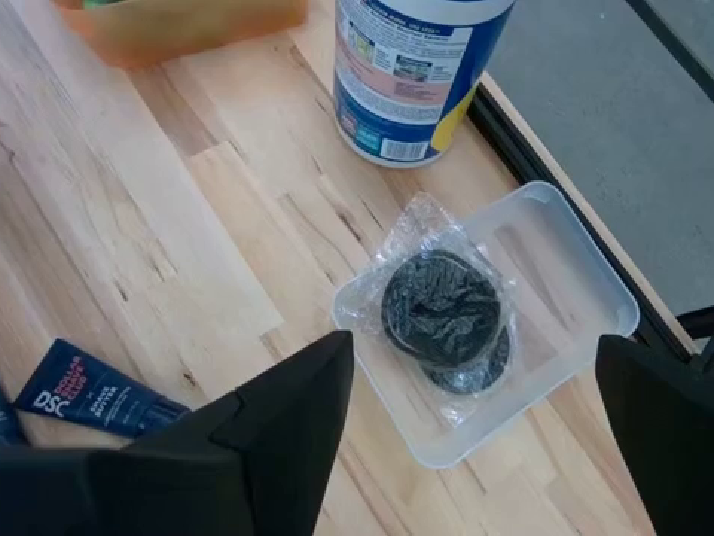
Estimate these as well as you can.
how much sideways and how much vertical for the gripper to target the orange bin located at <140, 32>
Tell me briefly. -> Jog 224 mm to the left and 96 mm up.
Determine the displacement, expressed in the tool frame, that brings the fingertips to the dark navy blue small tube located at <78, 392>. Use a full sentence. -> It's 232 mm to the left, 121 mm down and 158 mm forward in the gripper's frame.
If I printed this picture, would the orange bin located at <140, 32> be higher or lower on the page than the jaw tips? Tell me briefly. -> In the picture, the orange bin located at <140, 32> appears higher than the jaw tips.
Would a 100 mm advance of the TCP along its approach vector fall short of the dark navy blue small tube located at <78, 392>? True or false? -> true
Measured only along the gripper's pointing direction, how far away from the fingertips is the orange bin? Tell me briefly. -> About 294 mm along the axis.
